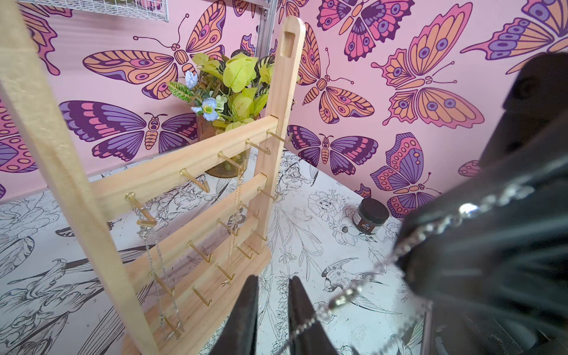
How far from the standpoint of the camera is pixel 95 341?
264 mm

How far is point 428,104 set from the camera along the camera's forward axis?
49.3 centimetres

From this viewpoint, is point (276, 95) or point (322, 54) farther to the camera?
point (322, 54)

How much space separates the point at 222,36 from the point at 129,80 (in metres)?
0.291

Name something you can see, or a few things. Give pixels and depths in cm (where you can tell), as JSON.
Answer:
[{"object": "silver chain", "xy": [163, 266]}, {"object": "small dark jar", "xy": [371, 214], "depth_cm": 49.1}, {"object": "gold chain", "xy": [237, 200]}, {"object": "necklace", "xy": [430, 227]}]

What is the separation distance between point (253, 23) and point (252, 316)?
788 mm

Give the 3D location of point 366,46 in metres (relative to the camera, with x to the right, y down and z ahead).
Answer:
(0.246, -0.320, 0.532)

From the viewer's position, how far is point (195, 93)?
1.309 feet

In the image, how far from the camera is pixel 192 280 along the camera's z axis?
0.258 meters

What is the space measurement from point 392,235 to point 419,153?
219 mm

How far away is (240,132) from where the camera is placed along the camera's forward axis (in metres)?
0.211

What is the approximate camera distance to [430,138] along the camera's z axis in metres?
0.511

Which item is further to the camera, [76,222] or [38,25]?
[38,25]

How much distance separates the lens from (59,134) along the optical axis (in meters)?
0.086

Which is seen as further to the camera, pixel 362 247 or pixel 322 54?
pixel 322 54

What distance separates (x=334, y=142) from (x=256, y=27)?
1.493 feet

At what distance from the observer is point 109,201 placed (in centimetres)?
12.2

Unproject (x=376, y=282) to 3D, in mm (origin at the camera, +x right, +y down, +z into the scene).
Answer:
(214, 213, 417)
